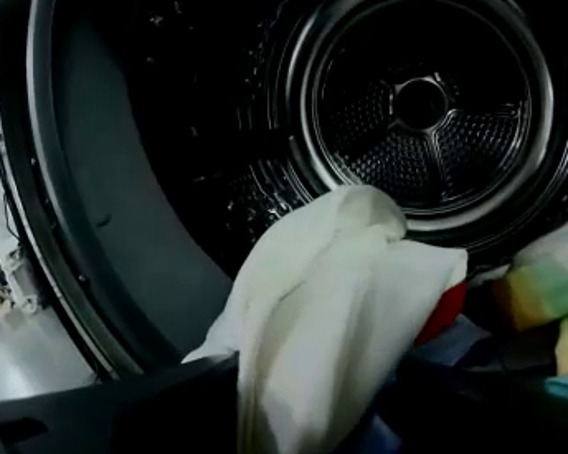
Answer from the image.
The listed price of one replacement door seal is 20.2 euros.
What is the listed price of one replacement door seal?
The listed price of one replacement door seal is 20.2 euros.
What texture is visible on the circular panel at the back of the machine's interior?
A dotted, perforated-looking texture
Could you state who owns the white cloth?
The photograph does not show who owns the white cloth, so I cannot tell.
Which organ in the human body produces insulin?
The pancreas
Along the viewing direction, how far away is the spot at x=520, y=233 in cm? Number only.
34.3
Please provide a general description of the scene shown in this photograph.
The photograph looks into the dark interior of a laundry machine with a round metal back. A white cloth is bunched up in the foreground, and other colourful fabrics lie to the right. A small part of the brighter surroundings is visible at the left edge.
